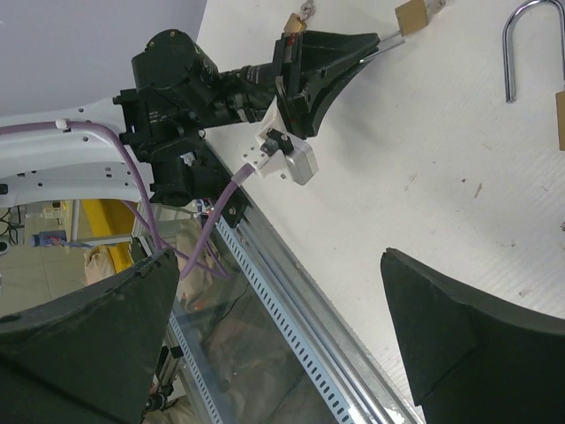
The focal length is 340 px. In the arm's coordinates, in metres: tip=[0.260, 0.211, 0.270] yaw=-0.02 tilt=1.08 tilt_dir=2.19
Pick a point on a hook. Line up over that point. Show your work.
Hook: at (508, 28)
Going straight down, the gripper lands at: (486, 217)
Error right in the image ≈ 0.011 m
Error up in the image ≈ 0.164 m
Image right, in the arm's axes = (cos(yaw), sin(yaw)) = (cos(-0.02), sin(-0.02)) = (1.000, -0.020)
Image up, in the arm's axes = (-sin(yaw), cos(yaw)) = (0.020, 1.000)
Move = error right × image right + error up × image up = 0.011 × (1.000, -0.020) + 0.164 × (0.020, 1.000) = (0.014, 0.164) m
New position = tip + move = (0.260, 0.211) + (0.014, 0.164) = (0.274, 0.375) m
Length of the move = √(0.014² + 0.164²) = 0.165 m
Lined up before the move (within 0.02 m)? 0.165 ≥ 0.02, so no
